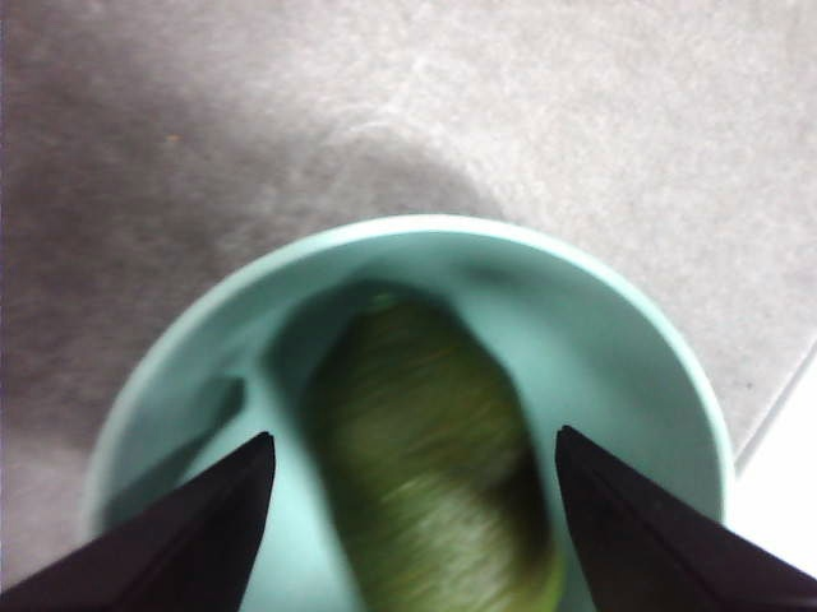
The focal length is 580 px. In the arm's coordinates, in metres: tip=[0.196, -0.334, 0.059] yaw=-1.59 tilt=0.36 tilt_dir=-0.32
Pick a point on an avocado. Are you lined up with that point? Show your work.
Avocado: at (429, 464)
Spot straight below the gripper: (422, 445)
Offset right in the image ≈ 0.000 m
Offset up in the image ≈ 0.000 m
Image right, in the arm's axes = (cos(yaw), sin(yaw)) = (cos(-1.59), sin(-1.59)) = (-0.019, -1.000)
Image up, in the arm's axes = (-sin(yaw), cos(yaw)) = (1.000, -0.019)
Move = offset right × image right + offset up × image up = 0.000 × (-0.019, -1.000) + 0.000 × (1.000, -0.019) = (0.000, 0.000) m
Target = tip + move = (0.196, -0.334) + (0.000, 0.000) = (0.196, -0.334) m
Distance to move = √(0.000² + 0.000²) = 0.000 m
Lined up (within 0.02 m)? 0.000 < 0.02, so yes
